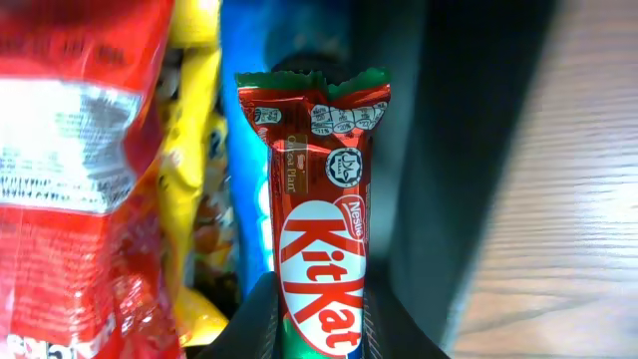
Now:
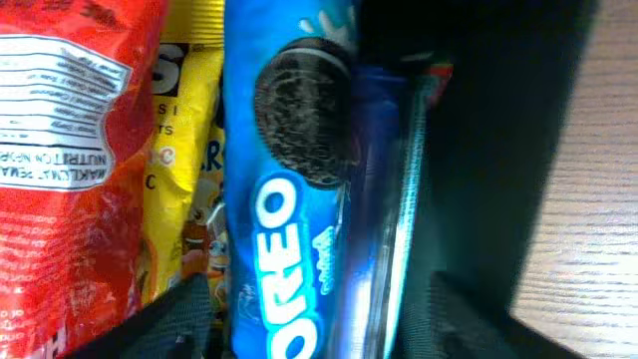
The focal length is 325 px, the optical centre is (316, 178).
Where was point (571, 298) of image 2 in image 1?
[633, 236]
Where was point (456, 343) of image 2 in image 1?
on the gripper
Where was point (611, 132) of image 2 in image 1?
out of view
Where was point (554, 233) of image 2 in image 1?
[627, 183]
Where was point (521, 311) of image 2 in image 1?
[585, 250]
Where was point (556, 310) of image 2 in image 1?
[618, 247]
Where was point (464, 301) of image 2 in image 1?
on the gripper
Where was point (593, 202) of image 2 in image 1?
out of view
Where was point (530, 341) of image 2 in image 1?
on the gripper
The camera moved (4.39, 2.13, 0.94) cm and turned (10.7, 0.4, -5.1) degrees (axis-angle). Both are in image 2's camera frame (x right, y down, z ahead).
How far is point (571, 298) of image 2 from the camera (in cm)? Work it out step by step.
In image 1: (633, 236)
Lens distortion: small
With the camera's turn undone = (633, 236) rotated by (-10.7, -0.4, 5.1) degrees = (638, 331)
Parallax in x = 638 − 571 = 67 px
Pixels from centre = 638 − 316 = 322 px
Depth = (focal length × move right − pixels from centre × move ahead) / parallax = (325 × 4.39 − 322 × 0.94) / 67 = (1426.75 − 302.68) / 67 = 1124.07 / 67 = 16.8 cm
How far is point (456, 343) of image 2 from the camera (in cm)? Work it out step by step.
In image 1: it moves with the camera, so can't triangulate
Depth by eye ≈ 8.1 cm
